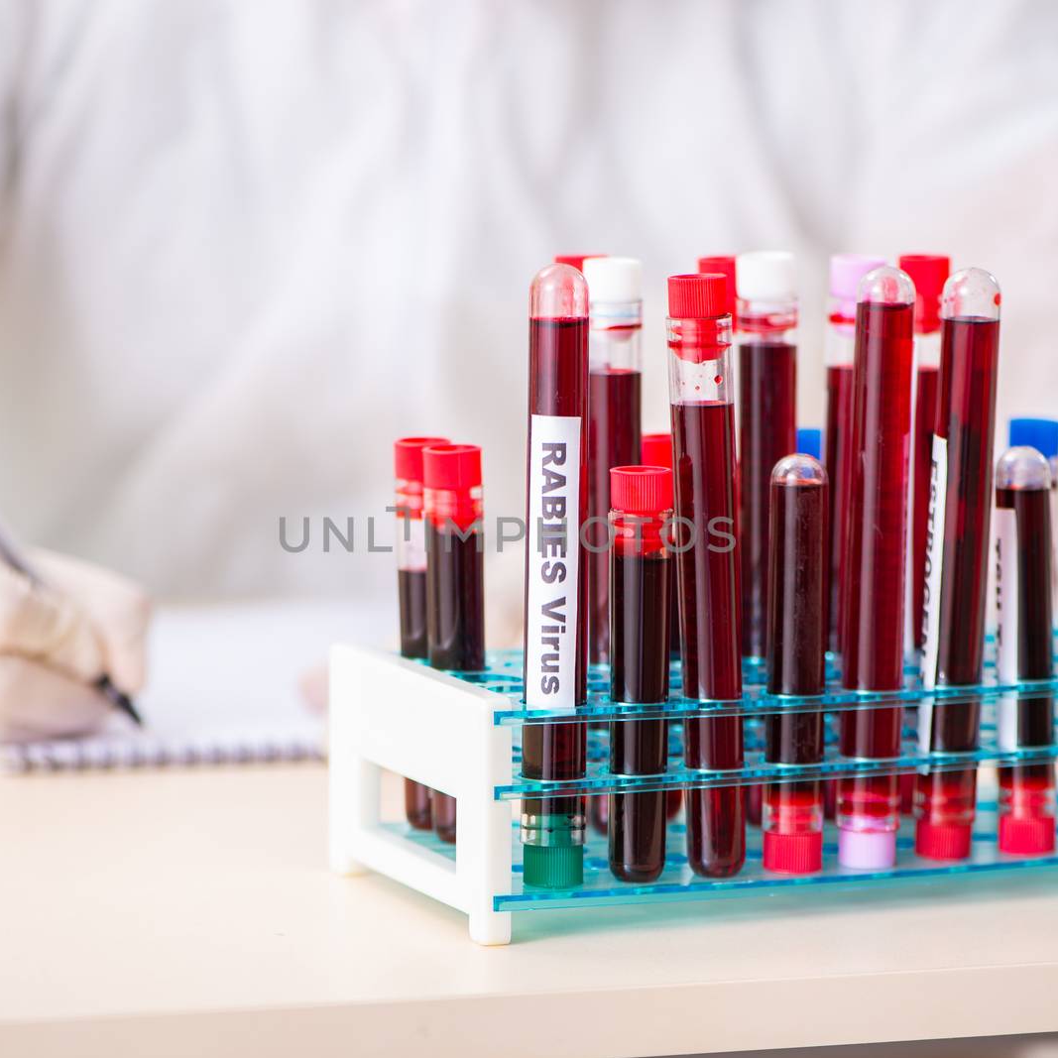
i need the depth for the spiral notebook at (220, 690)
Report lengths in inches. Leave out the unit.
25.7

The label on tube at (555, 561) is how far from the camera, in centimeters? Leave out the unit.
46.3

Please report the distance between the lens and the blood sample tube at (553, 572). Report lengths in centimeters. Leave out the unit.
46.2

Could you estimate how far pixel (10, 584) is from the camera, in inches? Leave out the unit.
23.2

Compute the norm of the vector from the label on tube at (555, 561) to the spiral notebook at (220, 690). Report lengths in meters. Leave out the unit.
0.211

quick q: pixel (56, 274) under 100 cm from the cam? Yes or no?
yes

